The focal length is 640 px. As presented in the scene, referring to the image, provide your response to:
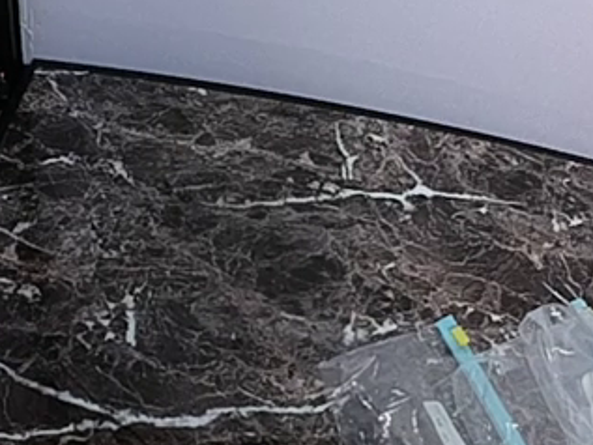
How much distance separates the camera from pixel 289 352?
1.376 feet

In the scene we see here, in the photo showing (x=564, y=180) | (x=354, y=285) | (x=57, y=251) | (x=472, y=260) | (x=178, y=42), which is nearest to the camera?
(x=57, y=251)

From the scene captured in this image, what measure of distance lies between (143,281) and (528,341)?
0.274 metres

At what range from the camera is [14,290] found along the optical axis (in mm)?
398

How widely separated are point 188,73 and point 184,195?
163 mm

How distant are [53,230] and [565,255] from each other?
42.9 cm

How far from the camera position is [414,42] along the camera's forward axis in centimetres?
57.1

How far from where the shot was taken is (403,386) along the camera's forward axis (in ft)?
1.380

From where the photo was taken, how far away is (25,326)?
385mm

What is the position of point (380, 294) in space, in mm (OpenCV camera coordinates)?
(62, 52, 467)

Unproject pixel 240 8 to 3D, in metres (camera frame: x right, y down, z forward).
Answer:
(-0.047, -0.189, 0.544)

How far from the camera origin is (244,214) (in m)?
0.487

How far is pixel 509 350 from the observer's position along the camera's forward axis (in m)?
0.460

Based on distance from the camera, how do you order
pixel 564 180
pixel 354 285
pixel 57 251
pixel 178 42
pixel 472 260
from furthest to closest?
pixel 564 180, pixel 178 42, pixel 472 260, pixel 354 285, pixel 57 251

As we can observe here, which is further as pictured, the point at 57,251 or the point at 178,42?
the point at 178,42

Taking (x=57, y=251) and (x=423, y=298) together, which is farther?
(x=423, y=298)

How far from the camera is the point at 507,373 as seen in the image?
448 millimetres

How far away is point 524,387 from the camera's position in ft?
1.450

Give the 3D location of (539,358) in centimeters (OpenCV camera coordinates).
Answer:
(17.6, 9.6, 43.4)

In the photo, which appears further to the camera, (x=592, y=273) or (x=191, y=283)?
(x=592, y=273)

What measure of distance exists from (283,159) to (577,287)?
0.907 feet

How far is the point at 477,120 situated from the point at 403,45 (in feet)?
0.400

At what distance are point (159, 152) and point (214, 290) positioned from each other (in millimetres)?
138
